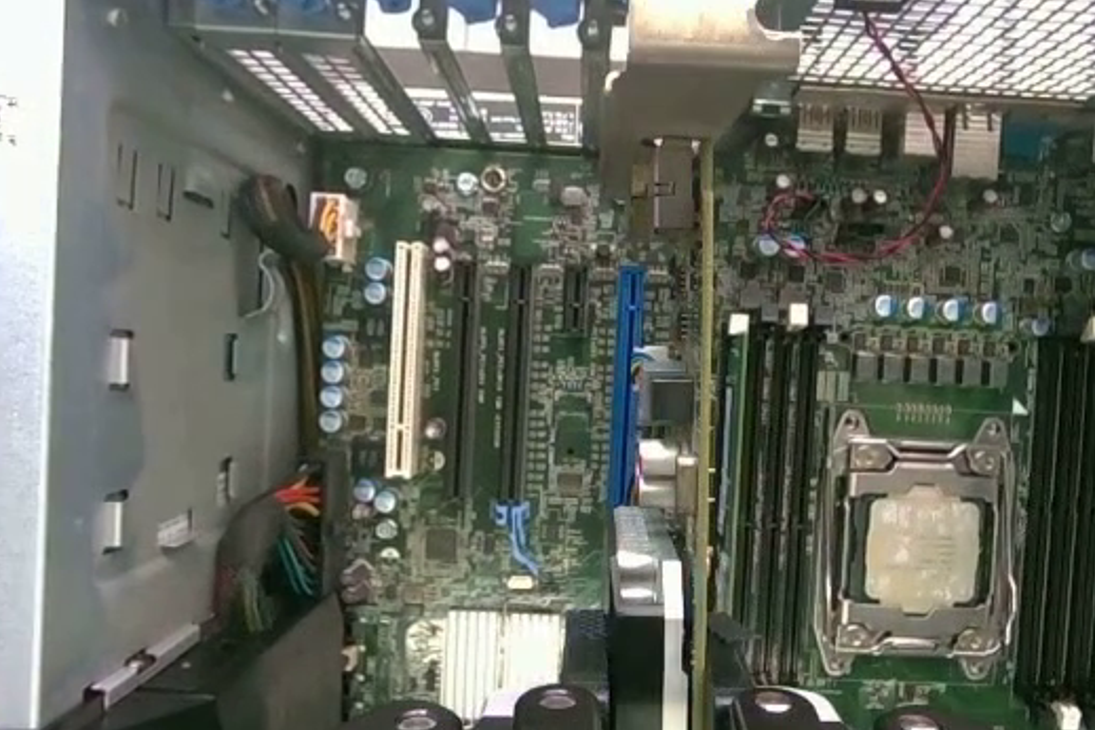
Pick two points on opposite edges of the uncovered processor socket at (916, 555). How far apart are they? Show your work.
Physical size ≈ 8.3 cm
Edge pixels: (913, 655), (920, 440)
Size in pixels = √((920 − 913)² + (655 − 440)²) = 215 px
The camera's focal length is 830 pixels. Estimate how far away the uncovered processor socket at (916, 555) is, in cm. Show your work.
Distance from the camera = focal length × physical size / size in pixels = 830 × 8.3 / 215 = 32.0 cm
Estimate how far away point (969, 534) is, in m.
0.315
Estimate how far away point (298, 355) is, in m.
0.308
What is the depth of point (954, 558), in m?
0.316
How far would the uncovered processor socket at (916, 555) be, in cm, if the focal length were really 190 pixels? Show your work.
Distance from the camera = focal length × physical size / size in pixels = 190 × 8.3 / 215 = 7.3 cm
